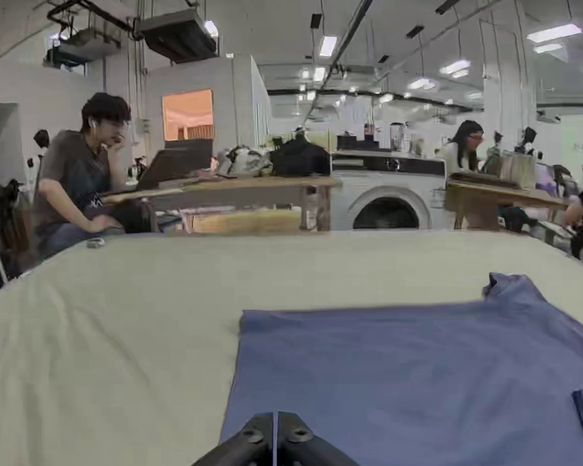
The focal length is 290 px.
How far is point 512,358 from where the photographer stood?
325 millimetres

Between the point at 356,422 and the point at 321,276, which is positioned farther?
the point at 321,276

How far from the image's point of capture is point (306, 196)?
1355 mm

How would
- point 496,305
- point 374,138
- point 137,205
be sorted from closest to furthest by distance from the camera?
point 496,305 → point 137,205 → point 374,138

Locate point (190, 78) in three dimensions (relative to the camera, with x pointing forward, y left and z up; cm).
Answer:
(540.7, 201.4, 334.5)

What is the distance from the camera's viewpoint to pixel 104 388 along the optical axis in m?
0.27

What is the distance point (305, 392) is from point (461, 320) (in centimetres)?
31.0

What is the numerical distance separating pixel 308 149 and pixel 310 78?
719.1 centimetres

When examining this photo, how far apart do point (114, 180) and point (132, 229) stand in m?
0.28

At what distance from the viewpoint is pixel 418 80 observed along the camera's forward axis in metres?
7.19

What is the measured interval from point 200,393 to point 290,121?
25.958 ft

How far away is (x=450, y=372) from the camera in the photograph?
1.030ft

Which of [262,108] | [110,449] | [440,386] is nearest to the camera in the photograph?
[110,449]

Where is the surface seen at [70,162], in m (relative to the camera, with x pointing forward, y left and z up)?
(1.066, 0.995, 0.379)

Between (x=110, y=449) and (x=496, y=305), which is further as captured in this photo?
(x=496, y=305)

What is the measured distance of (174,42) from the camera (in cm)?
426.5

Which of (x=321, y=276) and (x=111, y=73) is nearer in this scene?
(x=321, y=276)

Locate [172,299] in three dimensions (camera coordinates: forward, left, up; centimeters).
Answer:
(50.6, 22.5, -12.1)

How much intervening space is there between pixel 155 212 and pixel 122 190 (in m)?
0.30

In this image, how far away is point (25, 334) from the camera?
35.5 cm

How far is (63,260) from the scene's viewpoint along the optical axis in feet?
2.45

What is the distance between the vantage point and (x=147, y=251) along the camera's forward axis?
813mm

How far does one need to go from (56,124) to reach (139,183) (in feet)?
15.16
